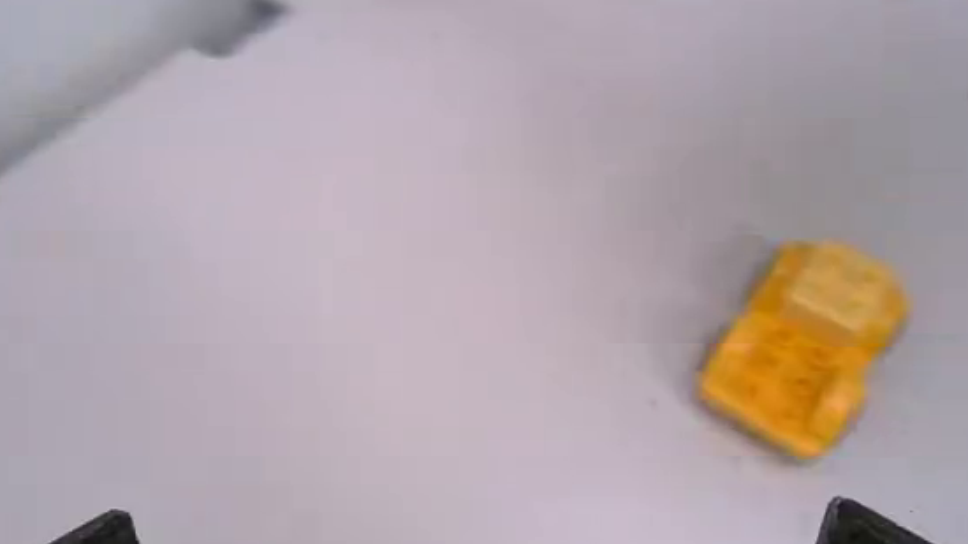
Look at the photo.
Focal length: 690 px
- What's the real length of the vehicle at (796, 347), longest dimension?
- Approximately 0.091 m.
